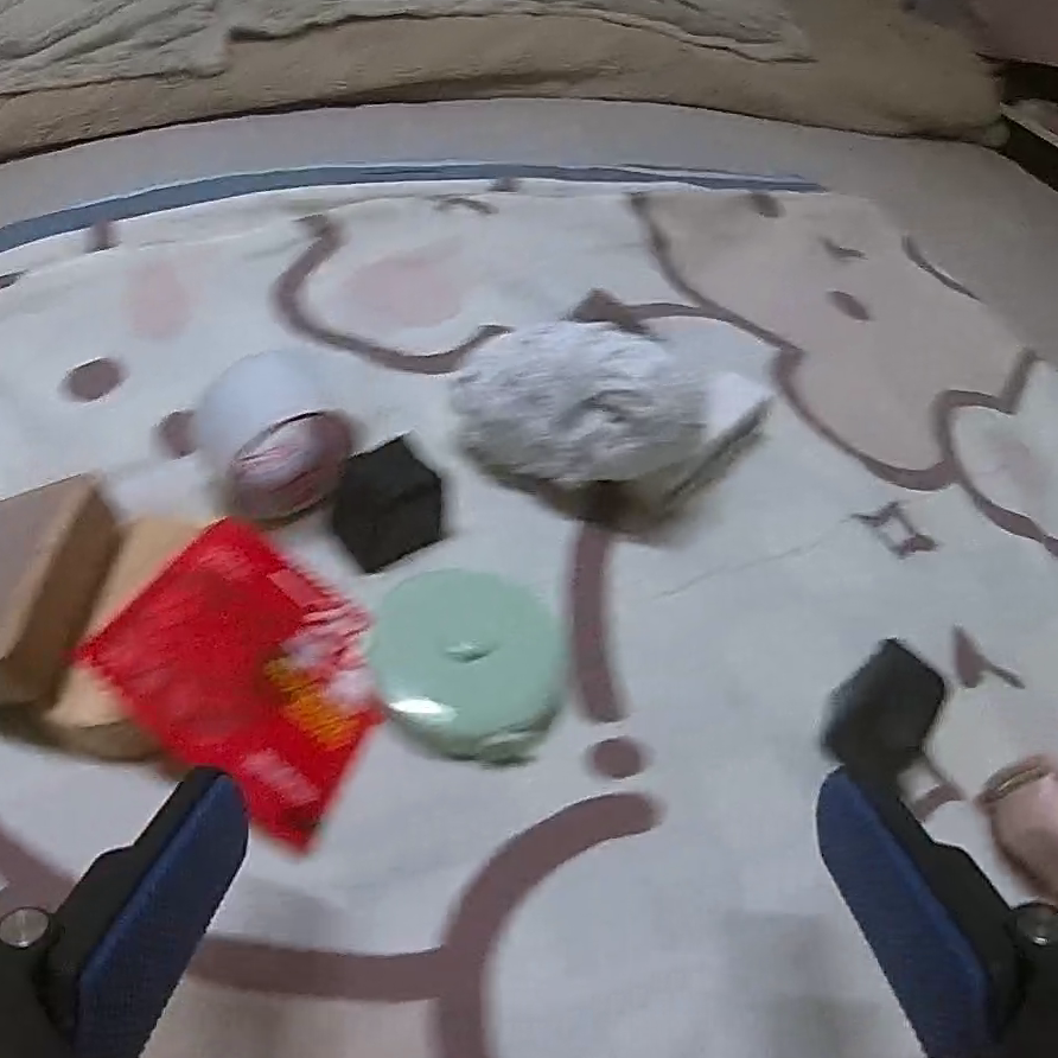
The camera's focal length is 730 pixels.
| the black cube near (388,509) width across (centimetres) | 3.4 |
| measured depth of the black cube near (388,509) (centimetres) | 18.6 |
